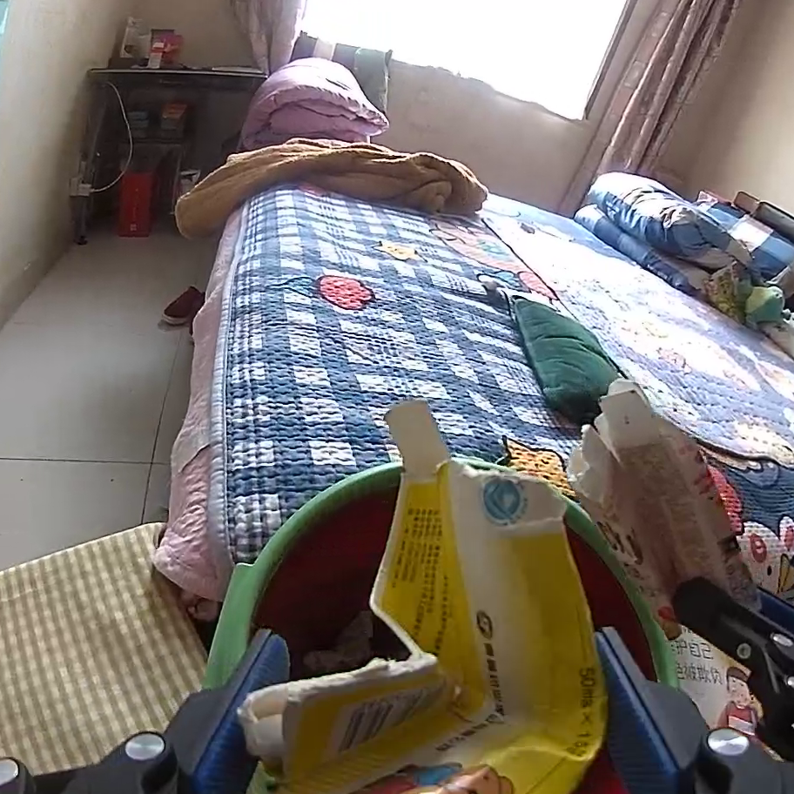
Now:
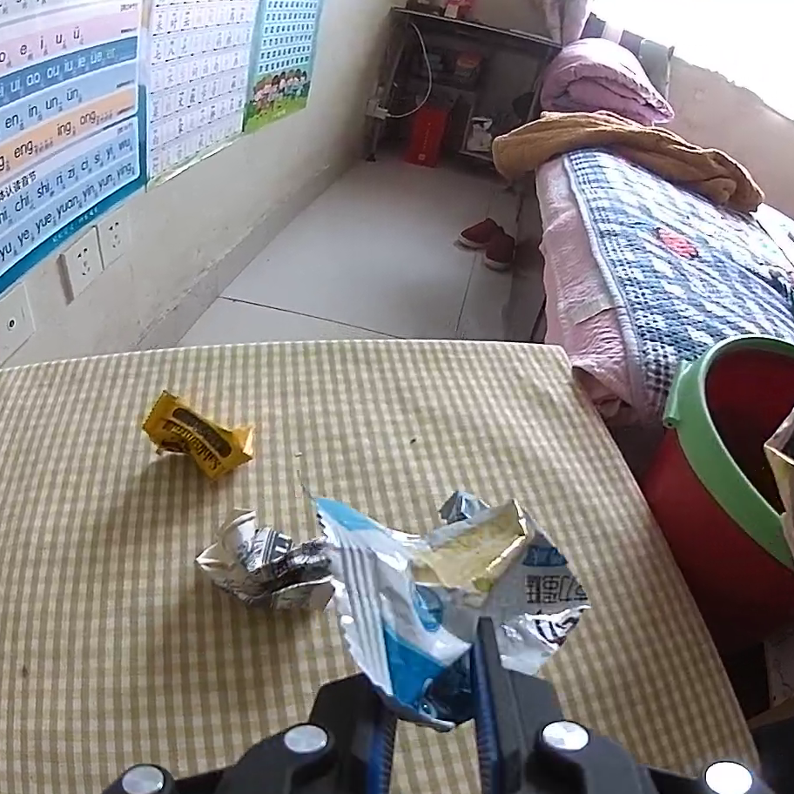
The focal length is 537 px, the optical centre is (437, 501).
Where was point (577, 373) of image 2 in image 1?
[155, 575]
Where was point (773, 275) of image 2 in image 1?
[490, 287]
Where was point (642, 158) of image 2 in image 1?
[336, 183]
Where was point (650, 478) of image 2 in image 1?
hidden
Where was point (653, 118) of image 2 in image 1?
[365, 132]
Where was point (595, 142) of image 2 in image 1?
[281, 178]
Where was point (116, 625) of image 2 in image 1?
out of view
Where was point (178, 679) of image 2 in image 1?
out of view
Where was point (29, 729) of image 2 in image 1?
out of view
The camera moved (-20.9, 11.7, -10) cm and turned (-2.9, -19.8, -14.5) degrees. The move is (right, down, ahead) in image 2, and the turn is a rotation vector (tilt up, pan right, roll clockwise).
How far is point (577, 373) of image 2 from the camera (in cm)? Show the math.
Match in image 1: (155, 575)
Lens distortion: too large to triangulate
Depth by eye ≈ 49.3 cm
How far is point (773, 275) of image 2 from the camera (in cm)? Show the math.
Match in image 1: (490, 287)
Lens distortion: too large to triangulate
Depth by eye ≈ 83.0 cm
